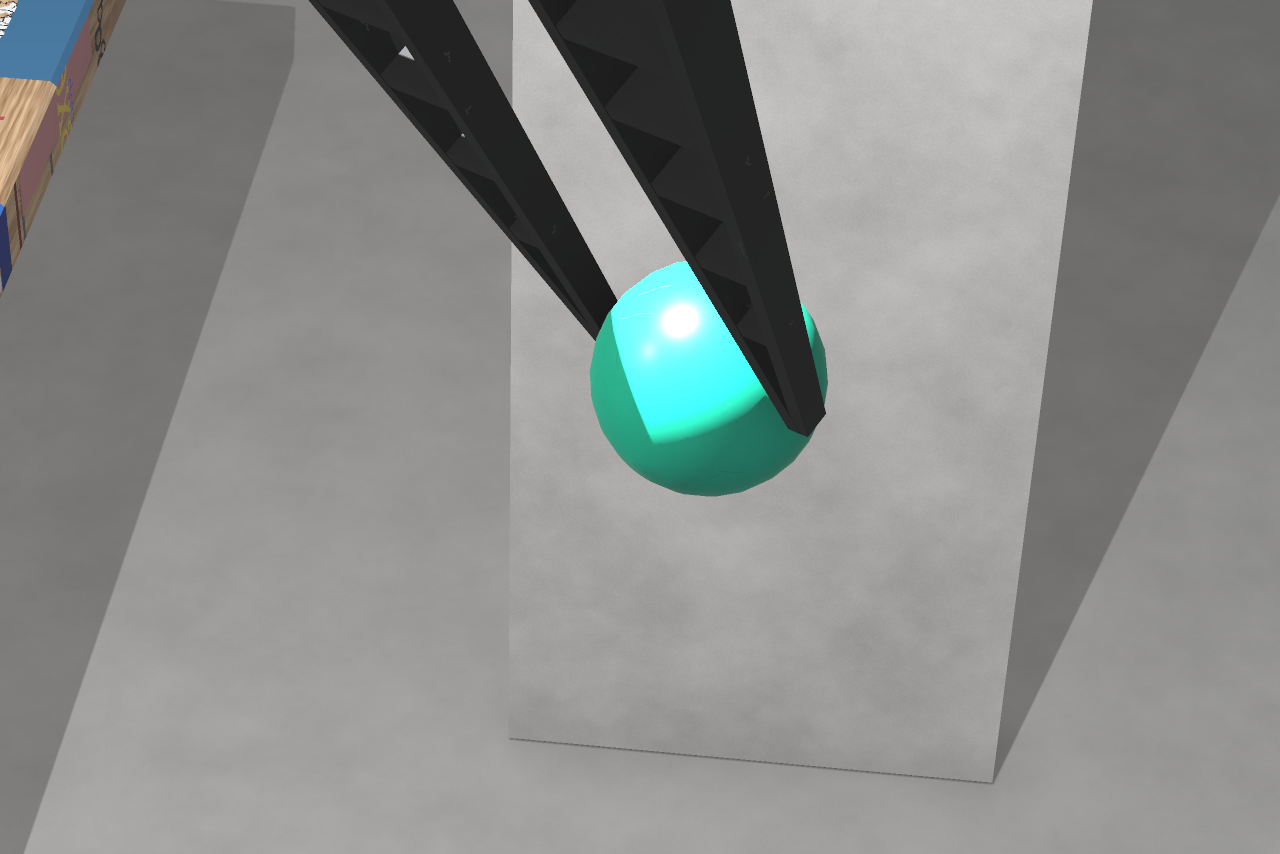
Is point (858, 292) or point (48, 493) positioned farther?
point (48, 493)

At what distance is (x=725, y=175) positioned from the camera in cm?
49.2

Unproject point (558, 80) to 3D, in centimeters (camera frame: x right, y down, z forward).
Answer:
(-3.6, -15.5, 153.3)

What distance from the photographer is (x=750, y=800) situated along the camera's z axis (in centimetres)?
176.3

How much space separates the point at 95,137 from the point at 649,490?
2.252ft

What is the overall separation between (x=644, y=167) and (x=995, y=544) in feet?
3.88

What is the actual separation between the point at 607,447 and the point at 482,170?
3.635ft

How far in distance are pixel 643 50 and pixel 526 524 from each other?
122.7 cm

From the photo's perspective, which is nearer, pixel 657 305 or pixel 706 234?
pixel 706 234

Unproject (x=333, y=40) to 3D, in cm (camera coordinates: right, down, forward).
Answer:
(-20.7, -26.1, 231.9)

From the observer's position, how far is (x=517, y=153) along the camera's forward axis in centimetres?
55.2

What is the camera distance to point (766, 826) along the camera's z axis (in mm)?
1748

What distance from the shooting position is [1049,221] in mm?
1553

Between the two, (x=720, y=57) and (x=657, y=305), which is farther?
(x=657, y=305)

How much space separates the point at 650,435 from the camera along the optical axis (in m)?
0.56

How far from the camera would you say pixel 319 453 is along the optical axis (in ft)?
6.47

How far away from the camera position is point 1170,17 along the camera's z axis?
237.2 cm

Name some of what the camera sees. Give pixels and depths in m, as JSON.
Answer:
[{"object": "ball", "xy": [688, 391], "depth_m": 0.556}]
